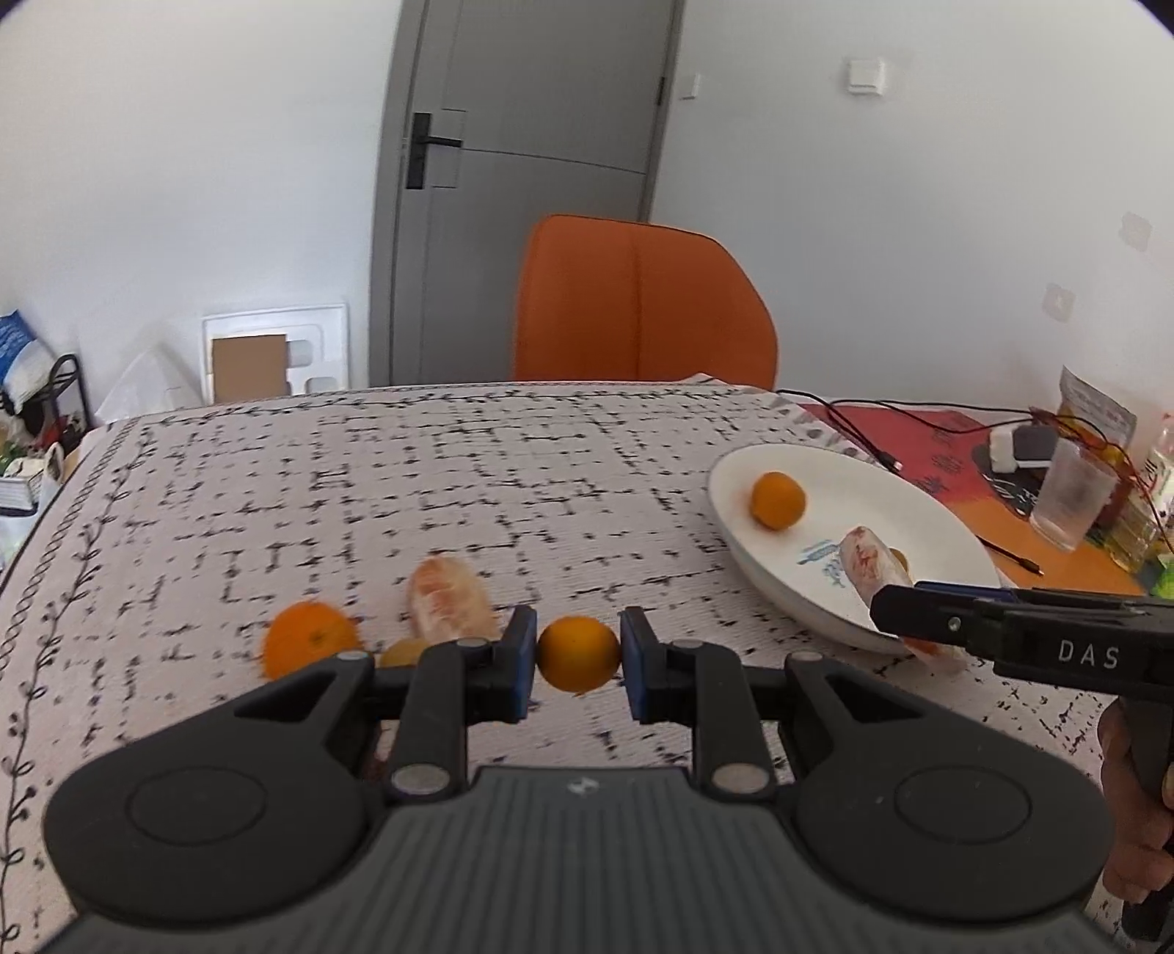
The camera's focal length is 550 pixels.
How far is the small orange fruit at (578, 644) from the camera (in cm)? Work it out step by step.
Actual size ~ 1.9 cm
Edges: (578, 616), (578, 693)
Size in pixels = 693 - 616 = 77 px
Depth = focal length * actual size / size in pixels = 550 * 1.9 / 77 = 13.6 cm
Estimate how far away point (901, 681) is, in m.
0.243
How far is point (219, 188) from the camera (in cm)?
111.5
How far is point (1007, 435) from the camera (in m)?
0.540
